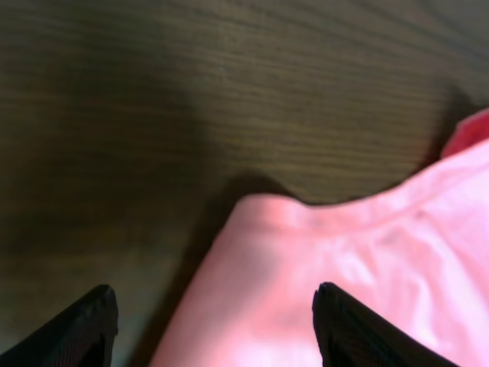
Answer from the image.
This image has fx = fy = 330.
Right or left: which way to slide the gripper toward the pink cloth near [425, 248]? right
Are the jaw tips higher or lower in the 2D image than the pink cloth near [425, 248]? lower
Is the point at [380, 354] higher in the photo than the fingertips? no
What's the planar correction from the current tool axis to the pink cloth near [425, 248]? right by 0.132 metres, then down by 0.055 metres
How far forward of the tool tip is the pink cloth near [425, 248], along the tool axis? 0.098 metres
